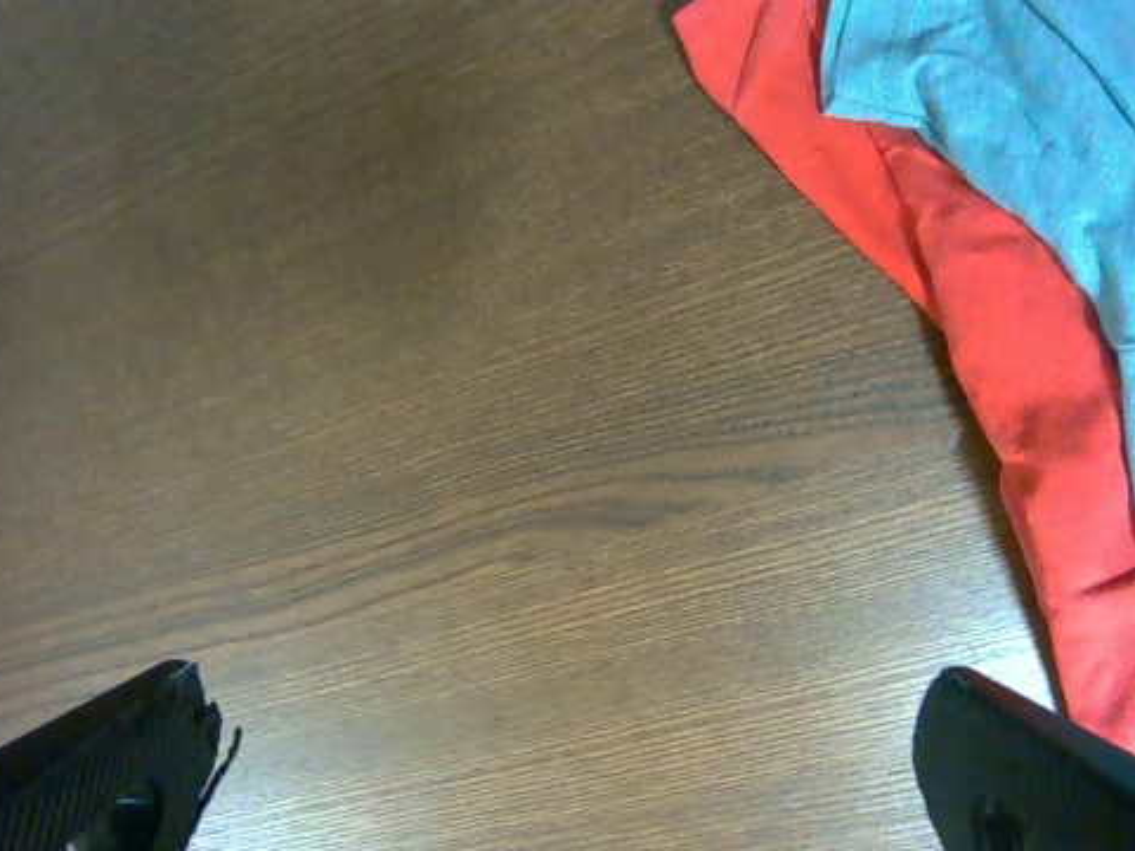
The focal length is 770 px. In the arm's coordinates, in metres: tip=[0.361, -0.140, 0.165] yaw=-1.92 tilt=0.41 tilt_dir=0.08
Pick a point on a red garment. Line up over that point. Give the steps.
Red garment: at (996, 355)
Going straight down, the gripper lands at: (656, 495)
Error right in the picture ≈ 0.101 m
Error up in the picture ≈ 0.047 m
Picture right, in the arm's axes = (cos(yaw), sin(yaw)) = (cos(-1.92), sin(-1.92)) = (-0.342, -0.940)
Picture up, in the arm's axes = (-sin(yaw), cos(yaw)) = (0.940, -0.342)
Move = error right * picture right + error up * picture up = 0.101 * (-0.342, -0.940) + 0.047 * (0.940, -0.342) = (0.010, -0.111) m
Target = tip + move = (0.361, -0.140) + (0.010, -0.111) = (0.371, -0.251) m
Distance to move = sqrt(0.010^2 + (-0.111)^2) = 0.111 m
Lined up already (within 0.02 m)? 0.111 >= 0.02, so no
